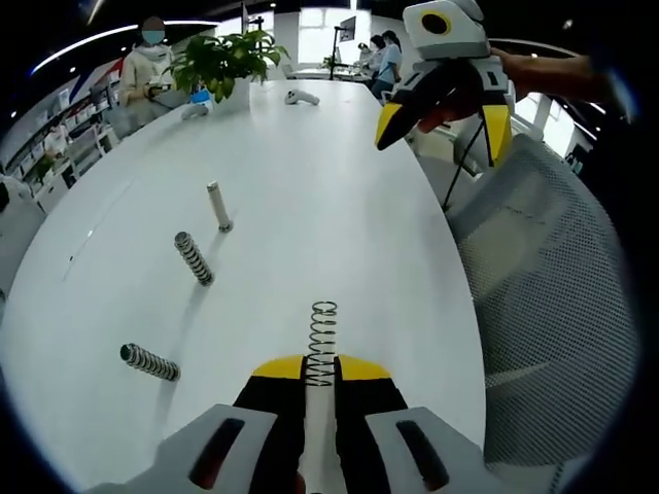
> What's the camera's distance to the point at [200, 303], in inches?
The depth is 6.6 inches.
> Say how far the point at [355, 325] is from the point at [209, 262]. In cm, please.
They're about 15.0 centimetres apart.
